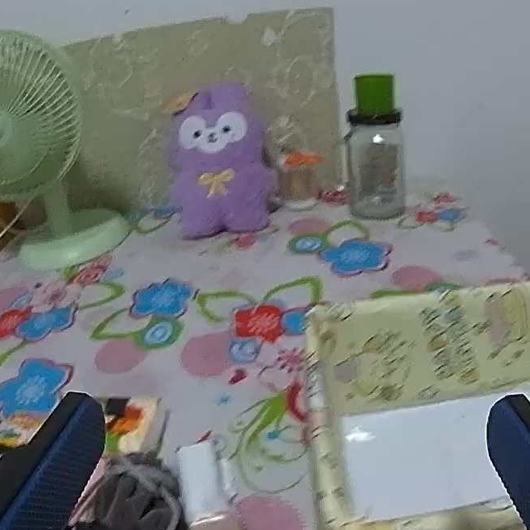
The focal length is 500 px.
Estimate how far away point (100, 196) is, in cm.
77.4
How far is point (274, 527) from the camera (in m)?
0.269
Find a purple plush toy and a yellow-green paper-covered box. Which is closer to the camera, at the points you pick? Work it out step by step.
Purple plush toy: at (225, 187), depth ≈ 63.6 cm
Yellow-green paper-covered box: at (399, 350), depth ≈ 31.0 cm
Compare the depths: 31.0 < 63.6
Closer to the camera: yellow-green paper-covered box
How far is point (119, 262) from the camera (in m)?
0.616
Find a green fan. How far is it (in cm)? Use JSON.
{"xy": [6, 100], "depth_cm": 47.5}
